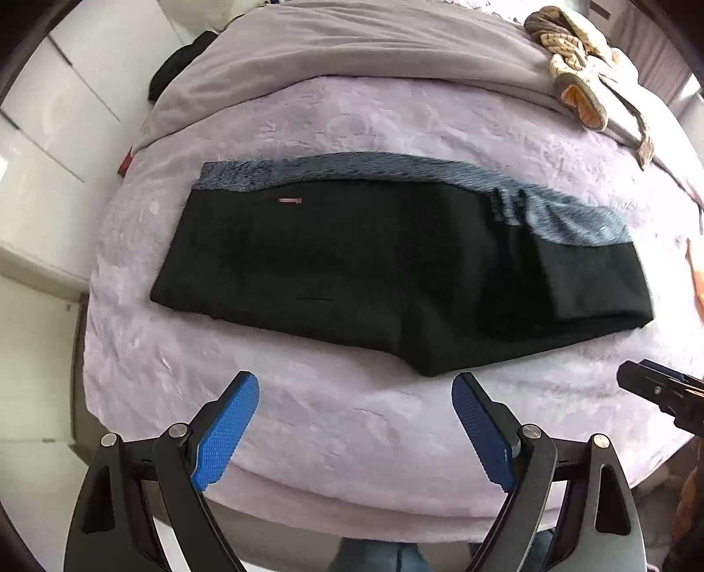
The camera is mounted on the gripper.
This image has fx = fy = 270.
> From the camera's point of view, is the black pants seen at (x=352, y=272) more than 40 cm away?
no
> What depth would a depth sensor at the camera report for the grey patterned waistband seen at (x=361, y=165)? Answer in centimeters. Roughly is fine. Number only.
26
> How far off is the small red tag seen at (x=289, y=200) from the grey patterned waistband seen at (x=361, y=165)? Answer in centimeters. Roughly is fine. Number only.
8
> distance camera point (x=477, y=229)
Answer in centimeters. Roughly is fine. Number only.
23
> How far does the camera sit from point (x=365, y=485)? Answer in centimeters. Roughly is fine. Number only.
19
